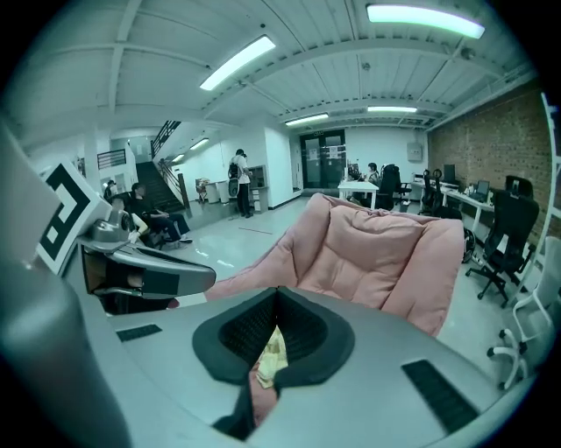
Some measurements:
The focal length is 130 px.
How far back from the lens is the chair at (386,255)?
The chair at (386,255) sits about 37.4 cm away.

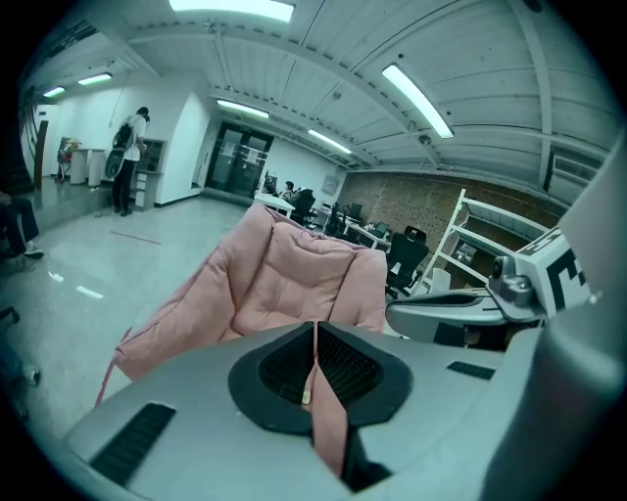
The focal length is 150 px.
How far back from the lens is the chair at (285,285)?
The chair at (285,285) sits about 59.4 cm away.

